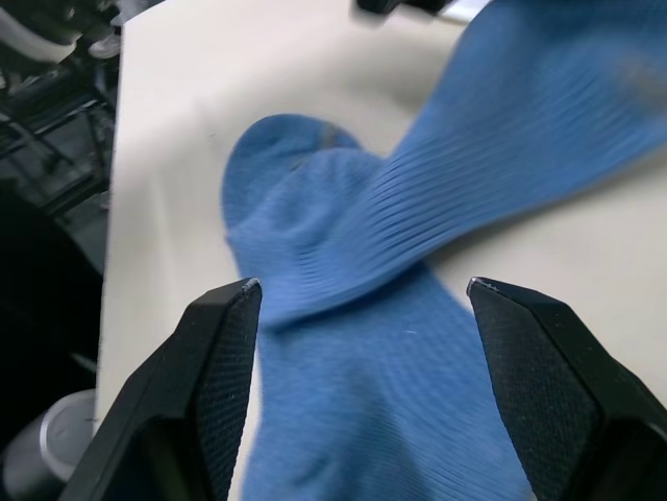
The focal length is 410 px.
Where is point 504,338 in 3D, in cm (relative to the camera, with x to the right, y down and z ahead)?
(3.7, 2.0, 8.8)

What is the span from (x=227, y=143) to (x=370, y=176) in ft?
0.395

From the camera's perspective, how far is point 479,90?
16.2cm

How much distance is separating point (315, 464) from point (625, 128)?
6.45 inches

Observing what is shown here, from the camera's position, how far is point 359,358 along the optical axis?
0.440 feet

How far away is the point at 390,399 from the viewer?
124 mm

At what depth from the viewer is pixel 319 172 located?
0.193 metres

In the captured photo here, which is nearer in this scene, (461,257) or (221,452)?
(221,452)

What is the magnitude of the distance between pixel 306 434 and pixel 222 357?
70mm

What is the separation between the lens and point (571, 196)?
5.95 inches

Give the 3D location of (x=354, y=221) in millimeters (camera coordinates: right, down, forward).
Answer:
(9, -10, 160)

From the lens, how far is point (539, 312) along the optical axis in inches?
2.88

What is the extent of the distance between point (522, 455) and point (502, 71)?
0.471ft

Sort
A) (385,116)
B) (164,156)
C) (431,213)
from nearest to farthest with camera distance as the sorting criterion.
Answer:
(431,213) < (385,116) < (164,156)

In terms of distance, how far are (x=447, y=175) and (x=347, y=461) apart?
104 millimetres

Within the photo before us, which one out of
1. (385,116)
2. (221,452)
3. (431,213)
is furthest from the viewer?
(385,116)

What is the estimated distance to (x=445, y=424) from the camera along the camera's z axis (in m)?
0.116

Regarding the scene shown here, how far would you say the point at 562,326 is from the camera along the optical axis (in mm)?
70

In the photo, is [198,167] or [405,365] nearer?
[405,365]

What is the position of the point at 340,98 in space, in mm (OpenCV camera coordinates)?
(4, -91, 246)

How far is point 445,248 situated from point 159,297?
13.3 centimetres

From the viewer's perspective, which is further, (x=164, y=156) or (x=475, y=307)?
(x=164, y=156)

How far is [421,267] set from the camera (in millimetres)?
152
